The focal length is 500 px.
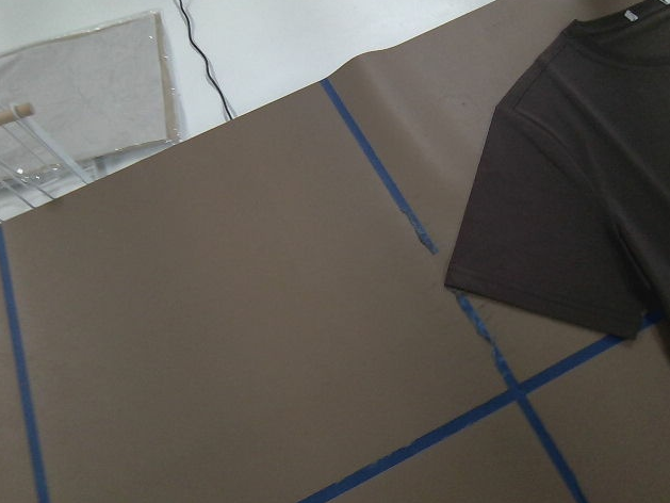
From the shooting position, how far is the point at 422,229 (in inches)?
19.51

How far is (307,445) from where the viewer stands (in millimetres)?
425

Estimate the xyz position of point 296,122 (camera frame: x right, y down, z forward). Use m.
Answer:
(-0.044, -0.148, 0.565)

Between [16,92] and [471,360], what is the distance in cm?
77.1

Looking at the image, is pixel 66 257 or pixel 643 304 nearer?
pixel 643 304

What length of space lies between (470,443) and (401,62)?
423mm

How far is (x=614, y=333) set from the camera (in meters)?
0.44

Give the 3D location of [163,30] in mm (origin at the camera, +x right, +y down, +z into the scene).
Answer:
(-273, -352, 789)

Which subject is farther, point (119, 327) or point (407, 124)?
point (407, 124)

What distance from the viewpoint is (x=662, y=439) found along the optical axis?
39.8 centimetres

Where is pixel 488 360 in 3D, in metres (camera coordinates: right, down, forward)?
(0.136, 0.097, 0.438)

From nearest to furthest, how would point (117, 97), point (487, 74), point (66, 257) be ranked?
1. point (66, 257)
2. point (487, 74)
3. point (117, 97)

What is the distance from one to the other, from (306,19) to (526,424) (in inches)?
25.82

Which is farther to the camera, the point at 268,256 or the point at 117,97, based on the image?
the point at 117,97

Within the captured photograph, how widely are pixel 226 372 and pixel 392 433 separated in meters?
0.16

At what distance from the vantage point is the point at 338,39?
2.462ft

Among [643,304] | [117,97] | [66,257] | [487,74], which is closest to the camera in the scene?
[643,304]

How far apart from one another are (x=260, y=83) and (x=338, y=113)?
0.22 metres

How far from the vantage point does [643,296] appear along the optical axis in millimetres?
446

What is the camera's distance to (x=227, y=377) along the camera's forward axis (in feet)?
1.50

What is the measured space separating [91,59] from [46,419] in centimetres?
56.7

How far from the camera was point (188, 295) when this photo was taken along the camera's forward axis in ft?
1.62

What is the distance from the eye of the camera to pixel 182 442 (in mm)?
437
